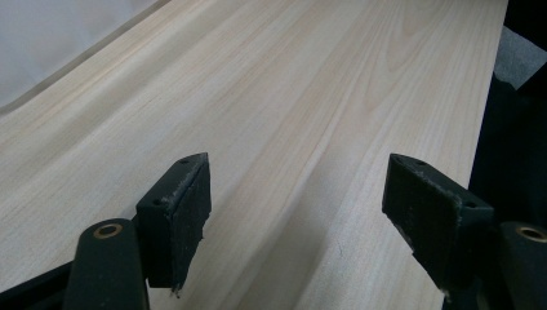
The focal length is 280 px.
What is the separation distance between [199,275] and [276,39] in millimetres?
137

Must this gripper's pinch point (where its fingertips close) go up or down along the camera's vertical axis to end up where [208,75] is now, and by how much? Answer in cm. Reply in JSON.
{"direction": "up", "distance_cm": 5.0}

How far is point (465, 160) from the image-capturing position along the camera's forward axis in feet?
0.54

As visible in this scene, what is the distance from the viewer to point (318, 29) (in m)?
0.18

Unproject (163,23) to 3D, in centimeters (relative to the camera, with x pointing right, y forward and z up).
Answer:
(-6.2, 15.6, 7.4)

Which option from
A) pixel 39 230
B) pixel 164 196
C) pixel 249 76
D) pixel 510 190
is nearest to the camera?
pixel 164 196

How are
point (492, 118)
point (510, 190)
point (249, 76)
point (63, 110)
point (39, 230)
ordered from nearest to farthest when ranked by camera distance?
1. point (39, 230)
2. point (63, 110)
3. point (249, 76)
4. point (510, 190)
5. point (492, 118)

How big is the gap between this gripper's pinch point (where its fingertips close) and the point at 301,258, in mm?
39

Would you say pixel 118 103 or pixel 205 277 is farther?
pixel 118 103

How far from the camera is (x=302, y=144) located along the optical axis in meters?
0.14

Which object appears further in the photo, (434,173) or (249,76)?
(249,76)

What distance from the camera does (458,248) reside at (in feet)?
0.23

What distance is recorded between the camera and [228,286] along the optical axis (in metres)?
0.11

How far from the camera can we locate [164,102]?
0.449 feet

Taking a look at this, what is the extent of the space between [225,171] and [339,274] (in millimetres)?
69

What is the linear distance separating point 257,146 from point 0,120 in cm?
10.9

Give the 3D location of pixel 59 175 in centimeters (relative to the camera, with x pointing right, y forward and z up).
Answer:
(-8.7, 11.3, -0.8)

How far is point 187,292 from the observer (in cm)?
10.7

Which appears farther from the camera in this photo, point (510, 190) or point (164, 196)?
point (510, 190)

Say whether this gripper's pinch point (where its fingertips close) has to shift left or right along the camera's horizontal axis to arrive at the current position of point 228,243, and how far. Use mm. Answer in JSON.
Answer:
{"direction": "left", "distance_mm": 28}

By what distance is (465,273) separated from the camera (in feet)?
0.23

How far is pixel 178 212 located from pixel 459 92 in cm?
20.1

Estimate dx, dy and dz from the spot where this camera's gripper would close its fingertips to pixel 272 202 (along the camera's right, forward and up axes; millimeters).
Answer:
(-10, 16, -14)

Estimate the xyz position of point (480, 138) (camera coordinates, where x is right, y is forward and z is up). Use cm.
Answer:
(18.1, 24.3, 1.4)

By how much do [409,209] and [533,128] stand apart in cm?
24.8

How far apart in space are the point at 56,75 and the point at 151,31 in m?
0.05

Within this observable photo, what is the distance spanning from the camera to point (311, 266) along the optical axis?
121 mm
